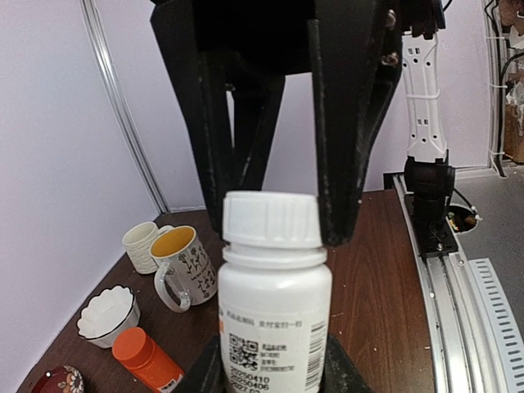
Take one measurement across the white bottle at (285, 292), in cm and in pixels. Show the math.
Physical span ≈ 2.9 cm
Endpoints: (219, 292), (330, 292)
Span in the image = 330 − 219 = 111 px
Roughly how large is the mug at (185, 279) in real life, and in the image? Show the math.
Physical span ≈ 13.6 cm
Endpoints: (163, 234), (198, 304)
Span in the image = √((198 − 163)² + (304 − 234)²) = 78 px
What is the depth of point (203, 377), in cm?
6.2
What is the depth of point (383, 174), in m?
0.680
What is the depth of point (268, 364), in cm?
6.1
